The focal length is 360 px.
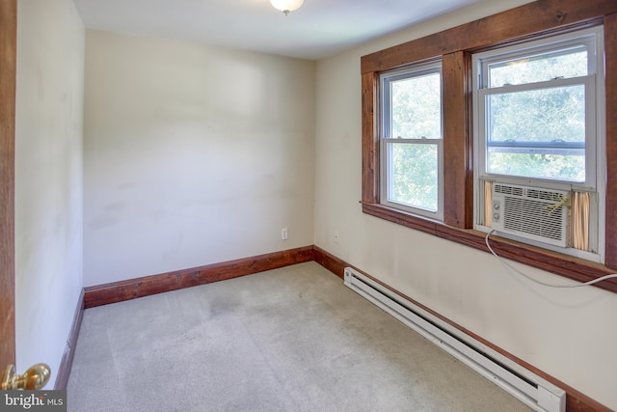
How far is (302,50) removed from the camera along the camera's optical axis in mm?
3637

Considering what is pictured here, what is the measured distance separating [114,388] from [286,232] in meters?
2.36

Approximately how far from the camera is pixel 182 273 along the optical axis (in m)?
3.56

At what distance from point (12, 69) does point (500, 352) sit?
2.69m

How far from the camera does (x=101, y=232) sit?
3174mm

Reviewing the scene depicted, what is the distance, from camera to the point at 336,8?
2.46 meters

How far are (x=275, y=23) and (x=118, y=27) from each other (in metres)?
1.28

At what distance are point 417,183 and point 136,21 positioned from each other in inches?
100

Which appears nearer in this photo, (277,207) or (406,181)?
(406,181)

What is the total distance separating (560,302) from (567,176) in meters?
0.69

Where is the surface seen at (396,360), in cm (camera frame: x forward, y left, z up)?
(241, -59, -103)

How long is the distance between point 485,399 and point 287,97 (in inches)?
128

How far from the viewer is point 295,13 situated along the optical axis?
2.58m

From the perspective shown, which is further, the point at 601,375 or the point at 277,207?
the point at 277,207

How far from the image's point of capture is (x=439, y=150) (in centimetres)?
273

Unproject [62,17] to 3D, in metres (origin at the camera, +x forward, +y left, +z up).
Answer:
(2.11, 1.44, 1.10)

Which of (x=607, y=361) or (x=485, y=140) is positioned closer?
(x=607, y=361)

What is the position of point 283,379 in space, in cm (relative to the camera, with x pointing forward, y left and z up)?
(222, 15, -107)

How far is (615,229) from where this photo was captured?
1712mm

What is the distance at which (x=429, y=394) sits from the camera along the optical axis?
210 centimetres

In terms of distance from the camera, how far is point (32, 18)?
1516 millimetres

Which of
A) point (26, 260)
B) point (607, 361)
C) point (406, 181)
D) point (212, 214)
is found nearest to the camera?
point (26, 260)

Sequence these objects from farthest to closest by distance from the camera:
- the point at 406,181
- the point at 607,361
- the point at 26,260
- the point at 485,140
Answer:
the point at 406,181 > the point at 485,140 > the point at 607,361 > the point at 26,260
